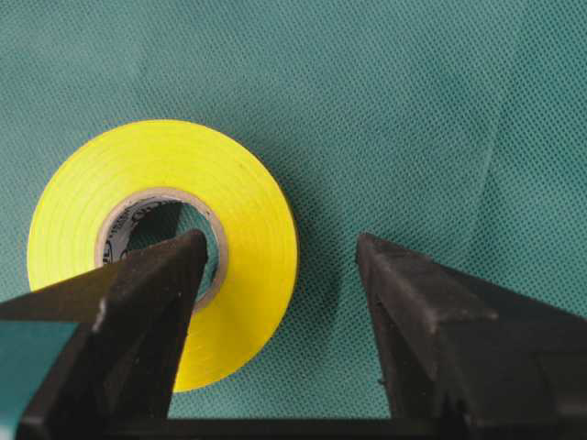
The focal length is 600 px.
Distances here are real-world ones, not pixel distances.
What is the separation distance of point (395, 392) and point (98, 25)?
13.7 centimetres

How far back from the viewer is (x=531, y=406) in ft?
0.257

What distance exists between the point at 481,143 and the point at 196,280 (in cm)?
9.1

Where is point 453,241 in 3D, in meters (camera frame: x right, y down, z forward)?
(0.047, 0.004, 0.172)

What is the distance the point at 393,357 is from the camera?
125 millimetres

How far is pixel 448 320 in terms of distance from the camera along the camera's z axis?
0.301ft

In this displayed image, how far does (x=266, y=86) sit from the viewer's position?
0.579 feet

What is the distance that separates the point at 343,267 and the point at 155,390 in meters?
0.072

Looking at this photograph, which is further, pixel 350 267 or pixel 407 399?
pixel 350 267

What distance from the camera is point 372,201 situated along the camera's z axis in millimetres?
173

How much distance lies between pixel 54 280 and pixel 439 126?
0.377 feet

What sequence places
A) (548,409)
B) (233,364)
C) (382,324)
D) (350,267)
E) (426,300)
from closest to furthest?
(548,409)
(426,300)
(382,324)
(233,364)
(350,267)

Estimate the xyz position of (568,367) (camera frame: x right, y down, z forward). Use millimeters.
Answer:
(37, 18, 79)

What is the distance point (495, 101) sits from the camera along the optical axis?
0.172m

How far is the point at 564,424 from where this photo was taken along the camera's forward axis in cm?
7.9

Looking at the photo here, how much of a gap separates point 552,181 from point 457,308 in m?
0.093

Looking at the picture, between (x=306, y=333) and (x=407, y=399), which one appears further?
(x=306, y=333)

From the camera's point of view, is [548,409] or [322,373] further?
[322,373]

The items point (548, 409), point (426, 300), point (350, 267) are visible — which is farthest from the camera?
point (350, 267)

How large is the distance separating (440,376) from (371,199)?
0.086 metres

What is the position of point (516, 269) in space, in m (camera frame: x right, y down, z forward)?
(0.065, 0.012, 0.170)

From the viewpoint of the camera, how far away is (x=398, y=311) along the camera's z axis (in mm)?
115

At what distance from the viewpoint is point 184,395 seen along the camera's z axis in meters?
0.175
